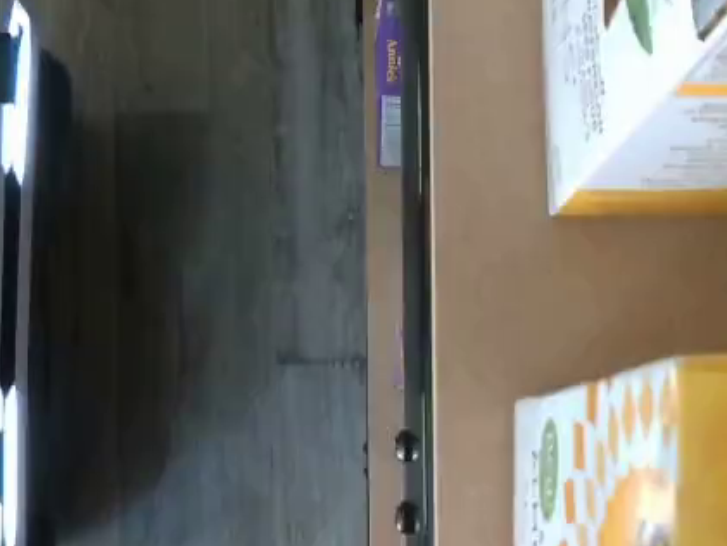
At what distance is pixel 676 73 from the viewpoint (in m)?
0.16

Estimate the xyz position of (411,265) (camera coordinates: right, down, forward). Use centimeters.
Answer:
(1.4, -0.2, 29.4)

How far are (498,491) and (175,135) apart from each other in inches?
32.07

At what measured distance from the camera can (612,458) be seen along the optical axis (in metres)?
0.14

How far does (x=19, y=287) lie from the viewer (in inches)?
27.86

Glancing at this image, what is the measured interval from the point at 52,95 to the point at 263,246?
0.754ft

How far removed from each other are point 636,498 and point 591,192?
0.11 m

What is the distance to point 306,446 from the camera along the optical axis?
0.96 meters

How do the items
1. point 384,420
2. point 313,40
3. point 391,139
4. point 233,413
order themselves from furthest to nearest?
1. point 313,40
2. point 233,413
3. point 384,420
4. point 391,139

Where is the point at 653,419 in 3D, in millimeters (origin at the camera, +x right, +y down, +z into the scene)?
(36, 18, 127)

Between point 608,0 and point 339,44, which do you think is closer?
point 608,0

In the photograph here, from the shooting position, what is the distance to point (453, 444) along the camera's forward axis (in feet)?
0.82

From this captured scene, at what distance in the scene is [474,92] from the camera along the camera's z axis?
264 millimetres

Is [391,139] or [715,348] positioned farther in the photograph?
[391,139]

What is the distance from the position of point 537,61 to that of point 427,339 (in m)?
0.08

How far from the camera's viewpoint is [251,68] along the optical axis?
1.03m

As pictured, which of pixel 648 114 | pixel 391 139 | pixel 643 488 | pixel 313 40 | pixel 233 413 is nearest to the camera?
pixel 643 488

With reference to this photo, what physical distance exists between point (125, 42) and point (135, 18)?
0.085ft

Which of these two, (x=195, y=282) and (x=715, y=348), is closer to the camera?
(x=715, y=348)

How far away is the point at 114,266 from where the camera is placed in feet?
3.24

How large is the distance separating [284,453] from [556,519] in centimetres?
79.6

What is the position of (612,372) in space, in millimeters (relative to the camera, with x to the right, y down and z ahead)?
(61, 24, 252)

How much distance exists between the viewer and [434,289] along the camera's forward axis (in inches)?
10.06
